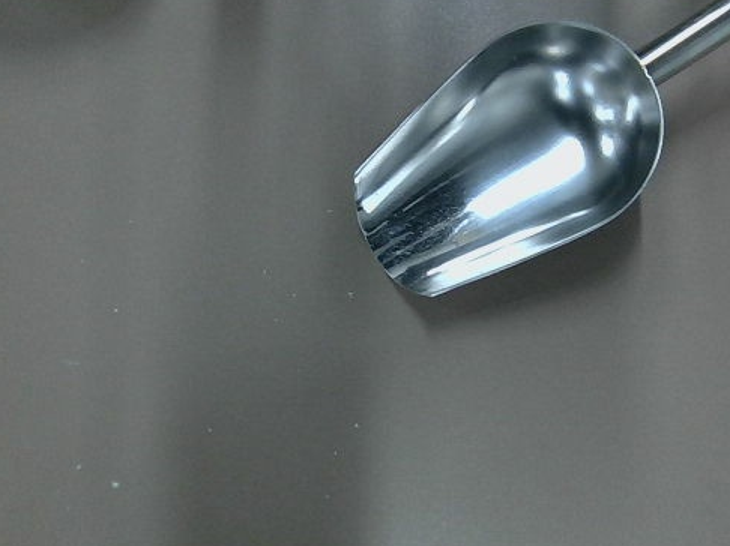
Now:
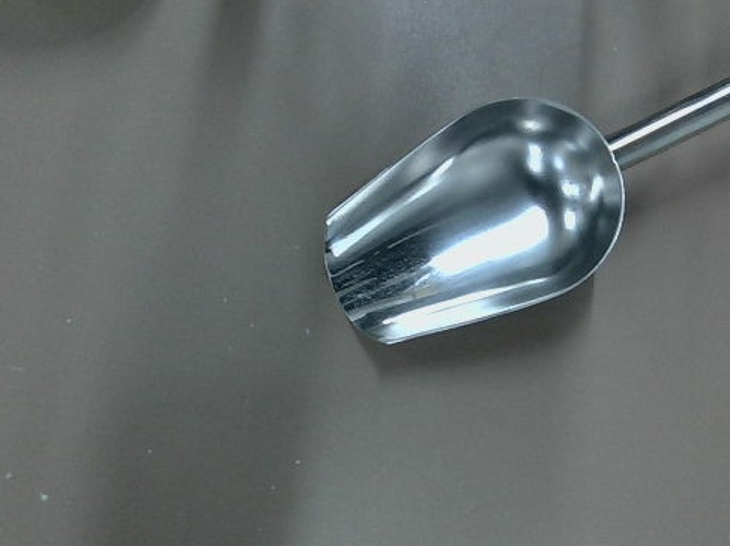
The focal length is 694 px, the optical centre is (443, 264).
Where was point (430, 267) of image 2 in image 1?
[467, 213]
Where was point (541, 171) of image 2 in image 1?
[571, 99]
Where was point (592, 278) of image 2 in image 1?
[637, 203]
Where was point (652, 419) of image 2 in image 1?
[719, 344]
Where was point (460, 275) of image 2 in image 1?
[499, 217]
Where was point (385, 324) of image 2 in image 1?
[427, 276]
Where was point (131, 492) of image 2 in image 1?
[198, 471]
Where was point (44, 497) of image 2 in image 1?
[115, 484]
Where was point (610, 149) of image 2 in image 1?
[642, 63]
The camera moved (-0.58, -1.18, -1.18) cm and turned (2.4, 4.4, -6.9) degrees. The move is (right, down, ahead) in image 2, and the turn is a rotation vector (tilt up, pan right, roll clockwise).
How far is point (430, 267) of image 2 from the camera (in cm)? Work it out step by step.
In image 1: (467, 213)
Lens distortion: small
With the camera's turn undone = (467, 213) rotated by (-2.4, -4.4, 6.9) degrees = (418, 242)
Shift in y = 242 - 267 = -25 px
Pixels from centre = 242 - 264 = -22 px
Depth = (focal length * move down - pixels from centre * move ahead) / shift = (694 * (-1.18) - (-22) * (-1.18)) / (-25) = (-818.92 - 25.96) / (-25) = -844.88 / (-25) = 33.8 cm
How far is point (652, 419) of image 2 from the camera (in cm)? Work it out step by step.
In image 1: (719, 344)
Lens distortion: small
With the camera's turn undone = (719, 344) rotated by (-2.4, -4.4, 6.9) degrees = (648, 400)
Shift in y = 400 - 419 = -19 px
Pixels from centre = 400 - 264 = 136 px
Depth = (focal length * move down - pixels from centre * move ahead) / shift = (694 * (-1.18) - 136 * (-1.18)) / (-19) = (-818.92 - (-160.48)) / (-19) = -658.44 / (-19) = 34.7 cm
